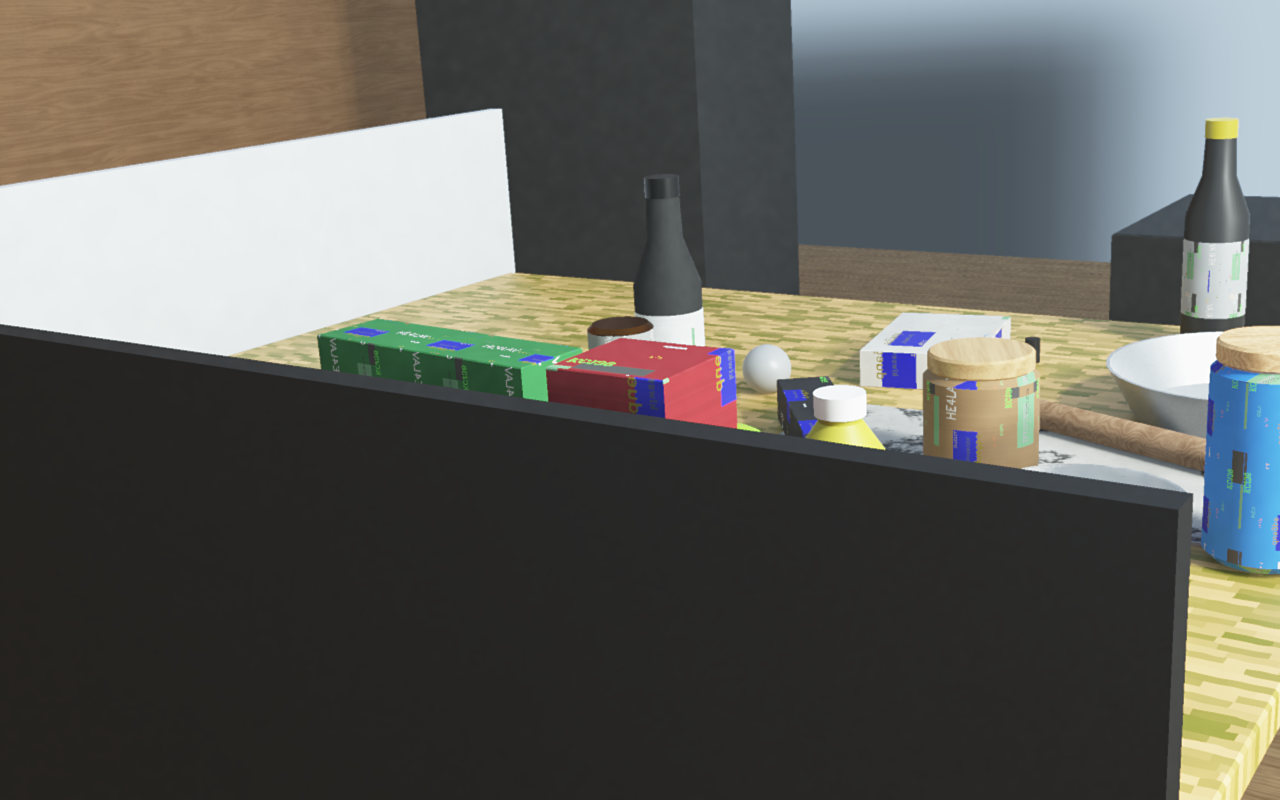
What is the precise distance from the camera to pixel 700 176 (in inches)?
128.54

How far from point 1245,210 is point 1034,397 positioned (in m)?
0.47

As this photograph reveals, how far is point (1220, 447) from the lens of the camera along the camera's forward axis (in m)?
0.94

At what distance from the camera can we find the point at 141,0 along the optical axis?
368.5cm

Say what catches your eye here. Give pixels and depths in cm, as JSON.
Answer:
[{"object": "ball", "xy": [765, 368], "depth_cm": 140.0}, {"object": "jar", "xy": [982, 402], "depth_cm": 108.6}]

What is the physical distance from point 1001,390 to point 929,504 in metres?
0.51

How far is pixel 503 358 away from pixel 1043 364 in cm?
70.6

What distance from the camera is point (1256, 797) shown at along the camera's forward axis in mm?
2038

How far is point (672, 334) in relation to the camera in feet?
4.14

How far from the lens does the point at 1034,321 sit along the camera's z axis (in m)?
1.65

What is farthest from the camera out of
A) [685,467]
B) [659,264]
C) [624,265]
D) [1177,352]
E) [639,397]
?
[624,265]

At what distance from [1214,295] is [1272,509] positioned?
0.57 meters

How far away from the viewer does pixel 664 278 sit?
1.25 m

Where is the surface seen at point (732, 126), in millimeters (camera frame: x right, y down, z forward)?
(211, -625, 3349)

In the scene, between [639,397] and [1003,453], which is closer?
[639,397]

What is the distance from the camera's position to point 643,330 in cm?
114.3

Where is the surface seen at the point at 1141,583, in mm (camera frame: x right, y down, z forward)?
(191, 70, 558)

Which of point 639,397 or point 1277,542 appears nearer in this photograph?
point 639,397
